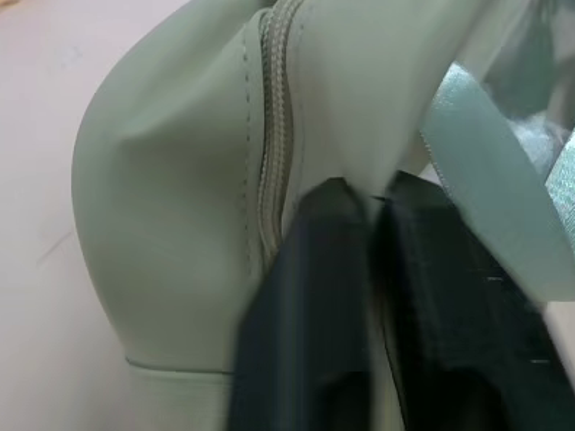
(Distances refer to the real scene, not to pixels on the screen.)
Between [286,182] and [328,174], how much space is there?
0.42 inches

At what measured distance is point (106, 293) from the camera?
0.13 metres

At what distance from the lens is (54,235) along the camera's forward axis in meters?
0.29

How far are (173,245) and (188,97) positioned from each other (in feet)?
0.11

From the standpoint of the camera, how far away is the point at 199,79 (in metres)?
0.12

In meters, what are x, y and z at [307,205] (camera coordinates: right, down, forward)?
(0.003, -0.002, 0.086)

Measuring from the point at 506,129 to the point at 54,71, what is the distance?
1.246ft

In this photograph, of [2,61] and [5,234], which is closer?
[5,234]

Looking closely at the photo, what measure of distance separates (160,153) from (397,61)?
0.169 ft

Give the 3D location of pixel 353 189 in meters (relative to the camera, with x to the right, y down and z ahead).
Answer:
(0.011, -0.005, 0.096)

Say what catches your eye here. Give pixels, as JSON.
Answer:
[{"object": "pale green strap", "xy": [511, 198]}]

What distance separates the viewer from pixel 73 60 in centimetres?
42.6

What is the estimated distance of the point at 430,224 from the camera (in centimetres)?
7.4

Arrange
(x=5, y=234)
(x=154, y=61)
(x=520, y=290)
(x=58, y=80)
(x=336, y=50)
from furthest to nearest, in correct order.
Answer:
(x=58, y=80)
(x=5, y=234)
(x=154, y=61)
(x=336, y=50)
(x=520, y=290)

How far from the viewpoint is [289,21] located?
10.6cm

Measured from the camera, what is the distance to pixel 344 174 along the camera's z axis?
101mm

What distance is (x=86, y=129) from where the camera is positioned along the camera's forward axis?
0.13 metres

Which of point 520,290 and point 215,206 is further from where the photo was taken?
point 215,206
